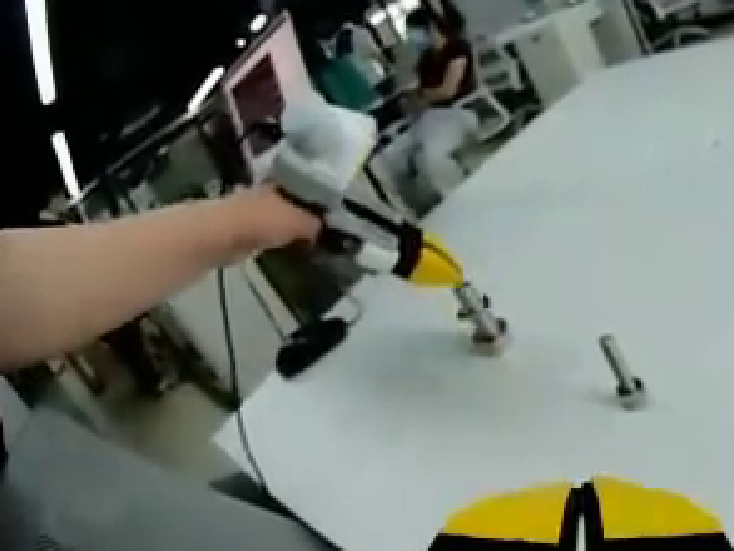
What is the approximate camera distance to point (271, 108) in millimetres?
961

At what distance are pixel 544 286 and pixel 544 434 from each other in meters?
0.195

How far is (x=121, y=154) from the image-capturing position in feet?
16.643

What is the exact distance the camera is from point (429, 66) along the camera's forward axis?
256.5 cm

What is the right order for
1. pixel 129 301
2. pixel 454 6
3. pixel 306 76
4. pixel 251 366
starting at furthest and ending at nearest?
1. pixel 454 6
2. pixel 251 366
3. pixel 306 76
4. pixel 129 301

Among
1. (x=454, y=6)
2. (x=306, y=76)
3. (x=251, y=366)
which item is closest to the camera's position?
(x=306, y=76)

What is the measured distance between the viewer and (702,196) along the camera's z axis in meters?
0.459

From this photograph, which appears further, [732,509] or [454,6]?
[454,6]

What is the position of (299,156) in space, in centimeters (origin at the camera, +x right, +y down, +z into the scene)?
(-5.4, -8.7, 39.4)

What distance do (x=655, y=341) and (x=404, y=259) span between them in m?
0.210

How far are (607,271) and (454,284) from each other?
14.9 centimetres

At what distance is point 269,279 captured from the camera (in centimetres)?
238.8

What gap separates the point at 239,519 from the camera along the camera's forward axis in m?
0.391

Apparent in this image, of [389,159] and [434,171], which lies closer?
[434,171]

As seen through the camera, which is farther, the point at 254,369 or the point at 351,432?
the point at 254,369

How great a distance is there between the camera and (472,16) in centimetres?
564.8

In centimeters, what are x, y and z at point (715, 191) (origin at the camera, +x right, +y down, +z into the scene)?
(35.4, -8.7, 45.3)

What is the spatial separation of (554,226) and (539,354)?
0.752 feet

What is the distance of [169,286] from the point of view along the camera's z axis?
401mm

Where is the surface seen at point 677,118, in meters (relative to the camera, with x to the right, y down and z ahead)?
(0.449, -0.237, 0.660)

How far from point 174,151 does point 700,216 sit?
17.905 feet

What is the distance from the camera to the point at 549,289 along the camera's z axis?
49.5cm

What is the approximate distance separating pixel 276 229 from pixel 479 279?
0.923ft
